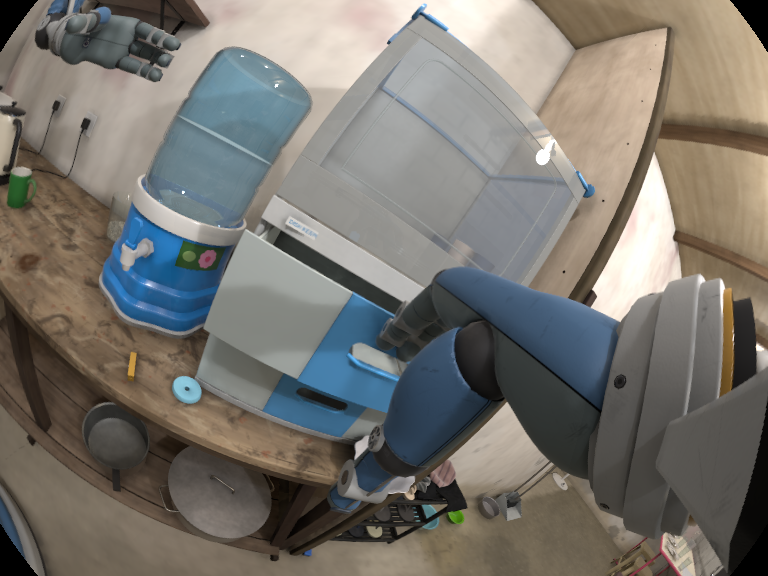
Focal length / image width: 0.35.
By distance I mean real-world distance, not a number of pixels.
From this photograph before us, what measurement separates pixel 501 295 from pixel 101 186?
3.886ft

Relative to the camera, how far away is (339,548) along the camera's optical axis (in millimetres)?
801

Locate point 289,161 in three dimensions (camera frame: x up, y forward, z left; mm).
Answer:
(366, 695, 274)

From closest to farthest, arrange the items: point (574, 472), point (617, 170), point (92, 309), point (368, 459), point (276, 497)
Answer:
1. point (574, 472)
2. point (368, 459)
3. point (92, 309)
4. point (617, 170)
5. point (276, 497)

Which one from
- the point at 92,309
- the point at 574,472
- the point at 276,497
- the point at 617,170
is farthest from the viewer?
the point at 276,497

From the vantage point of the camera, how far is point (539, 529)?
1.40 meters

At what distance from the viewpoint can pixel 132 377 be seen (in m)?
0.29

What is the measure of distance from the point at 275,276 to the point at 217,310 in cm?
9.1

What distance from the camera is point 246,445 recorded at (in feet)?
1.21

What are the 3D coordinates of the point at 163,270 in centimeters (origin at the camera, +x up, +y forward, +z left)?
(3.4, 40.2, 42.5)

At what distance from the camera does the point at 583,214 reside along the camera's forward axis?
1.522 feet

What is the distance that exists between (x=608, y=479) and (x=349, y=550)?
1389 mm

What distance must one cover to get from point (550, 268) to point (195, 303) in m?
0.76

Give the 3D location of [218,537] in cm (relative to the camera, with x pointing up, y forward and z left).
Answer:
(-73.5, 44.6, 48.8)

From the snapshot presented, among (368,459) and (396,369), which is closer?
(368,459)

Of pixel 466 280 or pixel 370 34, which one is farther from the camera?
pixel 370 34

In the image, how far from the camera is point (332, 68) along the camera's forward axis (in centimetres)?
61.0

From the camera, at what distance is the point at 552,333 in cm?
7.8

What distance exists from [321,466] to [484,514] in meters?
1.82

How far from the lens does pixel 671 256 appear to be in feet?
3.73

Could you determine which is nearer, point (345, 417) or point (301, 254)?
point (345, 417)

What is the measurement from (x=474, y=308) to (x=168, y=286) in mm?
556

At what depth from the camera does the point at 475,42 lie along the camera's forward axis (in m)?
0.64
